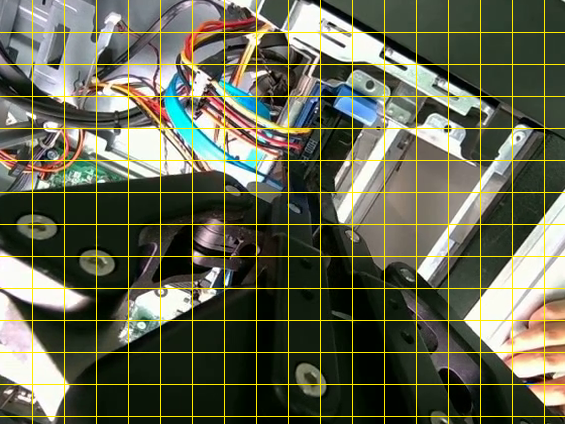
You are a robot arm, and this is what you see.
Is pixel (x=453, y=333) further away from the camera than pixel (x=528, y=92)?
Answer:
nope
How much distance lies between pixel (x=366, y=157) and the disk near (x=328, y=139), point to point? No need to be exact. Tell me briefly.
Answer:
Approximately 2 cm.
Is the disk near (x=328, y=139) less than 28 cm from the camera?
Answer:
yep
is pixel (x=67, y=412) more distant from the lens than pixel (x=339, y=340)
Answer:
nope
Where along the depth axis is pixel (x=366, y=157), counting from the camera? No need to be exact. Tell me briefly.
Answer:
Roughly 17 cm.
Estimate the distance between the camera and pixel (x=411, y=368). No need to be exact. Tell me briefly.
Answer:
Looks like 7 cm.
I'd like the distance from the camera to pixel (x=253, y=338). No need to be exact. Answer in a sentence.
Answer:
I'd say 7 cm.
